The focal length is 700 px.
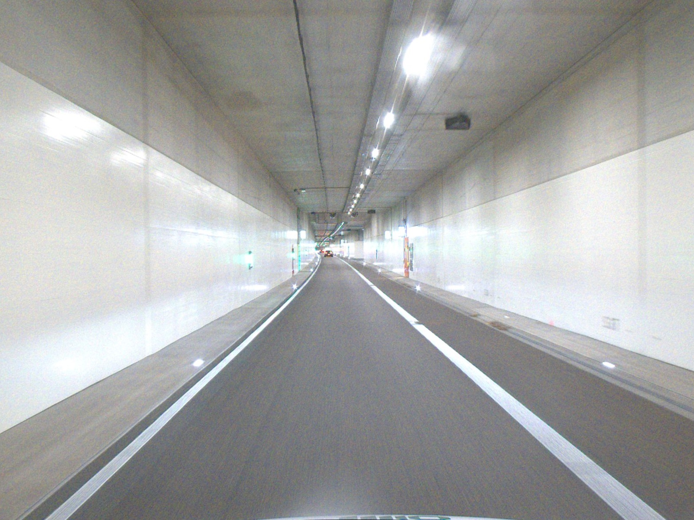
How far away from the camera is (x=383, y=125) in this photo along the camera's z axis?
19.7 meters

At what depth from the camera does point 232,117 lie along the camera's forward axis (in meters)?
18.3

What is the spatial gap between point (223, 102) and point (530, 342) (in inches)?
351

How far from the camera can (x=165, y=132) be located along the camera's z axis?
38.0 ft

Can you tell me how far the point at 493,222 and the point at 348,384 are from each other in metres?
13.5

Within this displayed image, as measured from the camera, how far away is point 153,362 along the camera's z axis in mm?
9777

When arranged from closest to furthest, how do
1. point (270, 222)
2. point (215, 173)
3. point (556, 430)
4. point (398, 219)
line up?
point (556, 430) → point (215, 173) → point (270, 222) → point (398, 219)

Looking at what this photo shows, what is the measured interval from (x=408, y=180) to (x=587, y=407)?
29.4m

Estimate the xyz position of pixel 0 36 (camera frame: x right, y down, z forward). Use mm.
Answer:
(-2925, -1801, 5946)

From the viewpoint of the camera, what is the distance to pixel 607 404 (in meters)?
7.19

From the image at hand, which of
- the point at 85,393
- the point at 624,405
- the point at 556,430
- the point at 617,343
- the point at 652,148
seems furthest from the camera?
the point at 617,343

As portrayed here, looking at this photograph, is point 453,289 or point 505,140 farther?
point 453,289

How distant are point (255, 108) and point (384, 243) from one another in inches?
1906

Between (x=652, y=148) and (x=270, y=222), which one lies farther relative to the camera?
(x=270, y=222)

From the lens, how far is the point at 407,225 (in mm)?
44934

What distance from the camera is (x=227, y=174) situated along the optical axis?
18136 mm

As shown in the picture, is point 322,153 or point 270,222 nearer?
point 322,153

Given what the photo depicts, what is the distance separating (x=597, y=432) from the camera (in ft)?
19.8

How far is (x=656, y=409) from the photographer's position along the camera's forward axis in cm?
690

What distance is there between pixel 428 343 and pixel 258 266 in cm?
1373

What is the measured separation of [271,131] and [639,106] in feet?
39.6

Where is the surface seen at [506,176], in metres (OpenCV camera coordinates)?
(4.37, -2.19, 19.15)

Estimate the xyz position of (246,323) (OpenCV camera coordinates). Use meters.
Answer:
(-2.17, 1.31, 15.15)
